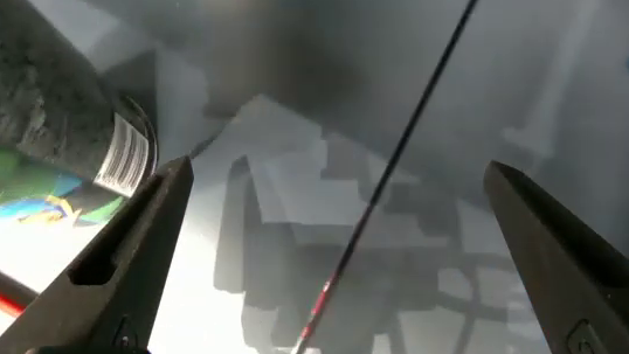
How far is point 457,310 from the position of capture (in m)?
0.17

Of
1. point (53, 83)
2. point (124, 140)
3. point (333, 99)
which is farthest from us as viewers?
point (333, 99)

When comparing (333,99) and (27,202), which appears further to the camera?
(333,99)

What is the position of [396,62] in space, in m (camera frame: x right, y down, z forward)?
(0.042, -0.058, 0.195)

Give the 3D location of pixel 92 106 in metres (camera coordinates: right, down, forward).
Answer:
(-0.071, -0.023, 0.123)

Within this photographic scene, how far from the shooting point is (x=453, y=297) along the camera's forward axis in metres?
0.17

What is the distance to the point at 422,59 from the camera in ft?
0.65

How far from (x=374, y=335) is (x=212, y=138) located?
116mm

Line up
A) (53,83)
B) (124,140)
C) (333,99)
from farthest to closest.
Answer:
(333,99), (124,140), (53,83)

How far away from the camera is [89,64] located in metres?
0.14

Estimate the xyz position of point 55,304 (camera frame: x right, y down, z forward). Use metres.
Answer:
(-0.049, 0.024, 0.072)

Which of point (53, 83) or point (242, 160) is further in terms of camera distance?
point (242, 160)

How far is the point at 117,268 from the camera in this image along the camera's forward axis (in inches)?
3.27

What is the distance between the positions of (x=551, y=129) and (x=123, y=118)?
0.651 ft

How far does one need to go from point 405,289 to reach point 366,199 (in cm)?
4.4

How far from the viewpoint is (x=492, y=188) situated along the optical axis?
117 mm

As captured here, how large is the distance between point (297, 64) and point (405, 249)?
0.10 metres

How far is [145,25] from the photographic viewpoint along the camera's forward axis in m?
0.19

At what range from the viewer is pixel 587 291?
77 mm

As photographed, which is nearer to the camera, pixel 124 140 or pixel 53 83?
pixel 53 83

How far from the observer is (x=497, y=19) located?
0.20 meters

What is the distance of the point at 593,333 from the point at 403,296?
9.7 cm

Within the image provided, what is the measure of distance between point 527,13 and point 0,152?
237 mm
